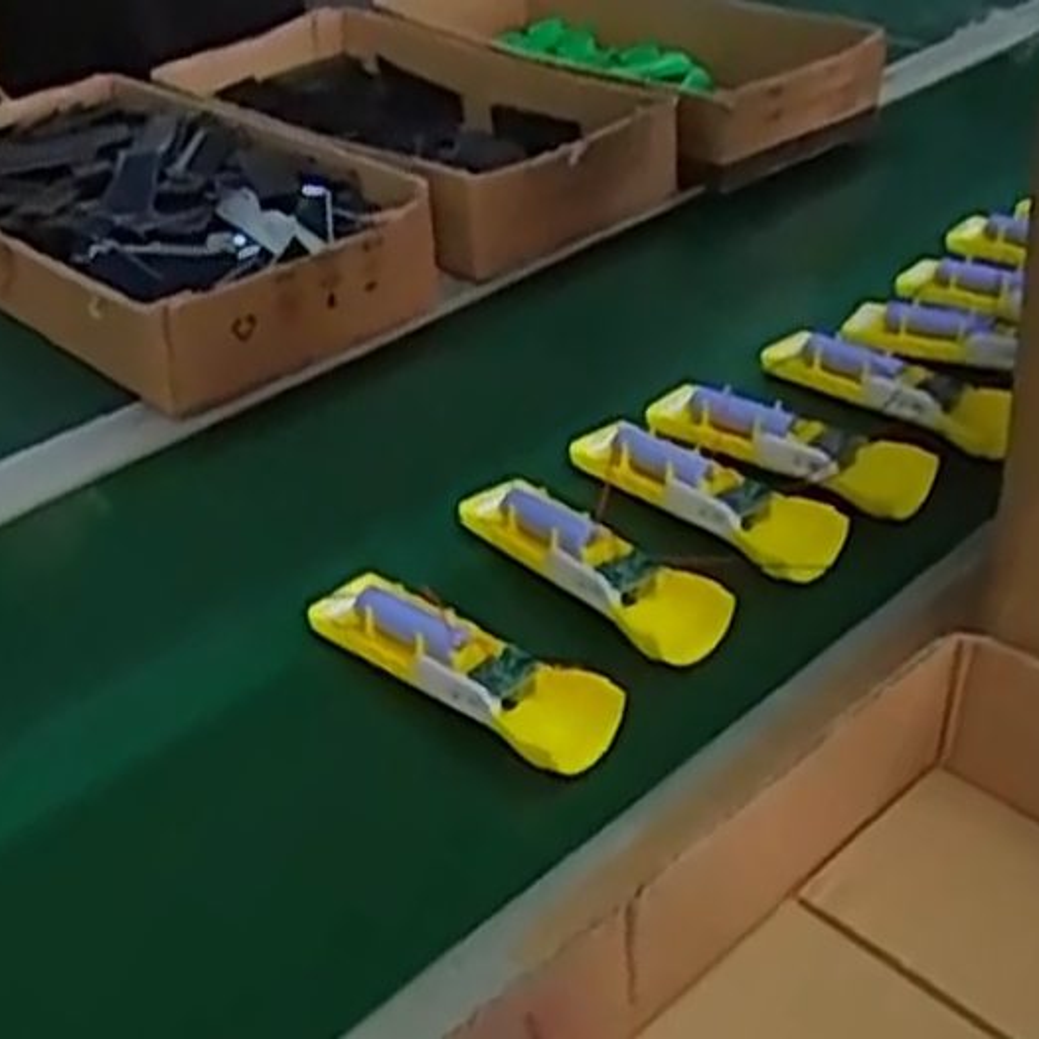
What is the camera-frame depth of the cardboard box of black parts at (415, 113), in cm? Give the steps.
Opposite edges: (152, 70), (647, 209)
True size across the view ≈ 40.5 cm
Size in the image = √((647 - 152)² + (209 - 70)²) = 514 px
Focal length ≈ 1500 px
Depth = focal length × true size / size in the image = 1500 × 40.5 / 514 = 118.2 cm
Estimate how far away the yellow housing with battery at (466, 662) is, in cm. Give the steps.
Opposite edges: (313, 602), (614, 740)
True size across the view ≈ 15.3 cm
Size in the image = √((614 - 313)² + (740 - 602)²) = 331 px
Depth = focal length × true size / size in the image = 1500 × 15.3 / 331 = 69.3 cm
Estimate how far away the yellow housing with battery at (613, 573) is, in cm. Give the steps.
Opposite edges: (460, 502), (721, 642)
True size across the view ≈ 14.9 cm
Size in the image = √((721 - 460)² + (642 - 502)²) = 296 px
Depth = focal length × true size / size in the image = 1500 × 14.9 / 296 = 75.5 cm
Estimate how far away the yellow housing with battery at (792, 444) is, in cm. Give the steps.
Opposite edges: (646, 407), (930, 491)
True size across the view ≈ 16.3 cm
Size in the image = √((930 - 646)² + (491 - 407)²) = 296 px
Depth = focal length × true size / size in the image = 1500 × 16.3 / 296 = 82.6 cm
